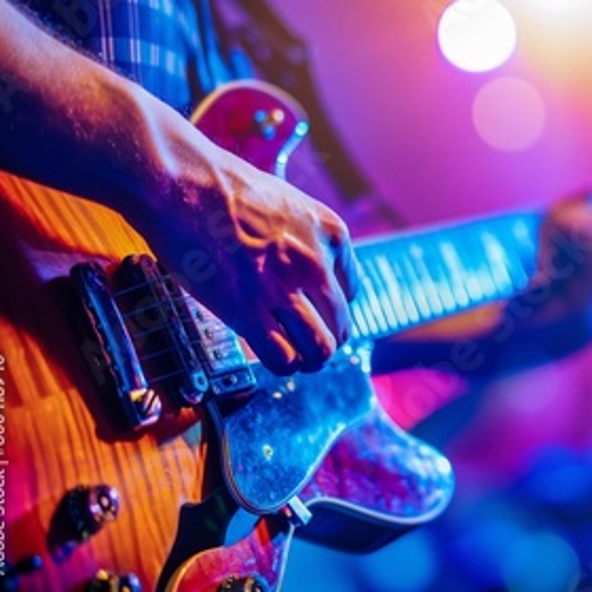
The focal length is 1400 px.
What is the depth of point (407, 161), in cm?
126.0
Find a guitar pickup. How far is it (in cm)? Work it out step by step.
Location: (115, 349)
Edge pixels: (83, 265), (146, 426)
Apparent span = √((146 − 83)² + (426 − 265)²) = 173 px
True span ≈ 9.1 cm
Distance from the camera = focal length × true span ÷ apparent span = 1400 × 9.1 ÷ 173 = 73.6 cm
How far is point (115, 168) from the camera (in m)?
0.722
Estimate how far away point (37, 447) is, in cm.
69.8
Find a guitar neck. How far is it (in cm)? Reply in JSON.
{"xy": [508, 254], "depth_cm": 117.1}
